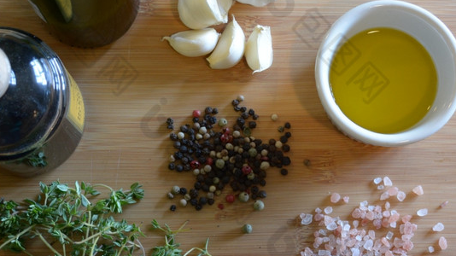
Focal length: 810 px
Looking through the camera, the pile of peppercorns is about 20.5 inches away.
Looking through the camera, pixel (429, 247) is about 20.5 inches away.
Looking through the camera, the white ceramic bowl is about 19.8 inches away.
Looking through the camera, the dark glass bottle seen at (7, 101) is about 17.1 inches away.
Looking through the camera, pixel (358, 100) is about 20.0 inches away.
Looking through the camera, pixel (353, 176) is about 20.5 inches away.
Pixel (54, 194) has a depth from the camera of 19.5 inches.
